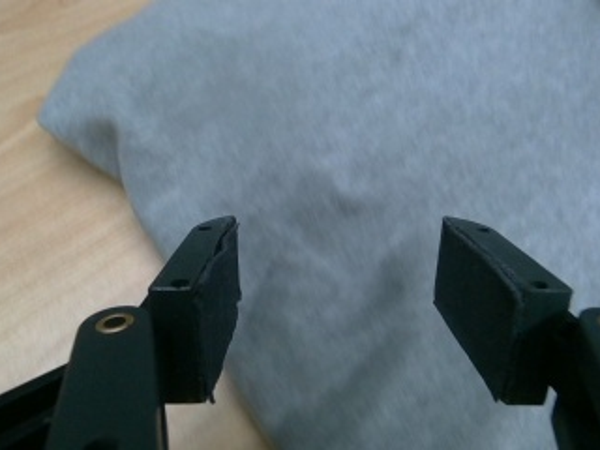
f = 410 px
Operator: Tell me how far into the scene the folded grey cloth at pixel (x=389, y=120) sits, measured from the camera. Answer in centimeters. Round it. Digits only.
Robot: 13
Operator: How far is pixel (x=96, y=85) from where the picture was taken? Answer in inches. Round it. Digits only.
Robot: 6
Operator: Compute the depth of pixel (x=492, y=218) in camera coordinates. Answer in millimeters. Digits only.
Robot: 118
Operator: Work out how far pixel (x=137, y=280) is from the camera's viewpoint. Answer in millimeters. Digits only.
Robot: 129
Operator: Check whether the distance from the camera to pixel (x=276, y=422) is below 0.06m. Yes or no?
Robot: No
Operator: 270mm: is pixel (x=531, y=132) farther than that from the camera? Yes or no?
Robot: No
